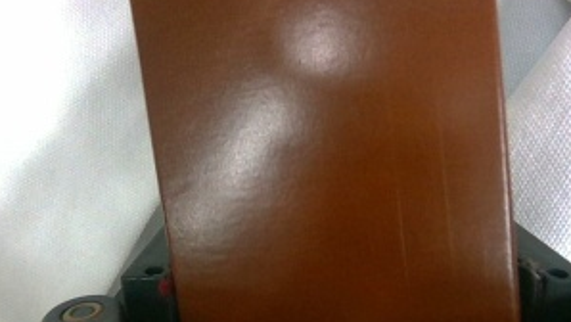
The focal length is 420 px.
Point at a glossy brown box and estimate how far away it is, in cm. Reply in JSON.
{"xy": [326, 211], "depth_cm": 6.7}
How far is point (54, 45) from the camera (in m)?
0.112
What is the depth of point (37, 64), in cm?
11.3
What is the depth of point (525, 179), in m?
0.098
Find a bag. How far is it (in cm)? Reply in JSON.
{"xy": [16, 154], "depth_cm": 11.8}
